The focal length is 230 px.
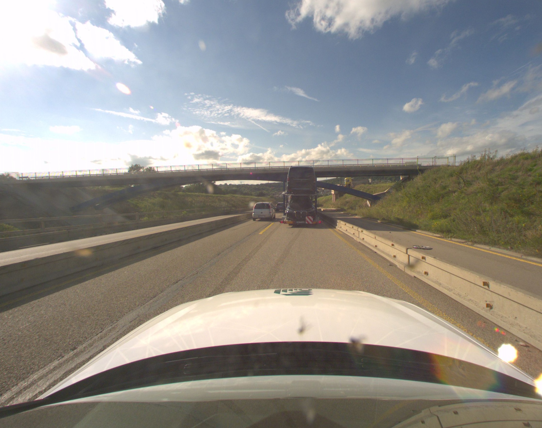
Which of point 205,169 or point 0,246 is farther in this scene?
point 205,169

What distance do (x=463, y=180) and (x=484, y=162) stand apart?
379 centimetres

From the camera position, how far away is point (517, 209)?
30.8 feet

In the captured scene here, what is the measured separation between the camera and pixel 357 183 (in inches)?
2740

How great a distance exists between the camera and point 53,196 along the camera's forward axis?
5093cm

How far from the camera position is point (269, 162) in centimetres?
3933

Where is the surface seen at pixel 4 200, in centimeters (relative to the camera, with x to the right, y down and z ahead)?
(-4359, -239, 4211)

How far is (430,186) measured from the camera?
824 inches

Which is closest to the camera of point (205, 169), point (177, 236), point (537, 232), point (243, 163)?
point (537, 232)

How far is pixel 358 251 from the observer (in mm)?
6902

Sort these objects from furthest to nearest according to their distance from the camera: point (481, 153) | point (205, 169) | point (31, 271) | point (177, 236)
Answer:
1. point (205, 169)
2. point (481, 153)
3. point (177, 236)
4. point (31, 271)

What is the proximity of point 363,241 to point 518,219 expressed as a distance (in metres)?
6.52

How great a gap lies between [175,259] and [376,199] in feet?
131

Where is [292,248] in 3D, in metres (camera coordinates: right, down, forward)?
(0.74, 1.11, 7.64)

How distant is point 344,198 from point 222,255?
57.6 metres

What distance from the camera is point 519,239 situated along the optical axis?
6.07 meters

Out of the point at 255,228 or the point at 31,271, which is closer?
the point at 31,271

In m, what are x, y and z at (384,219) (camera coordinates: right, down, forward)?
(7.56, 0.39, 14.94)

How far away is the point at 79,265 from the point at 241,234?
6314mm

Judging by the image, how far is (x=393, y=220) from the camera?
14.6 m

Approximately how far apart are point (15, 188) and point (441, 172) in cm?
6798

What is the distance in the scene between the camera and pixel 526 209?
30.5ft

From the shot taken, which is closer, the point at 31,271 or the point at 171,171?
the point at 31,271
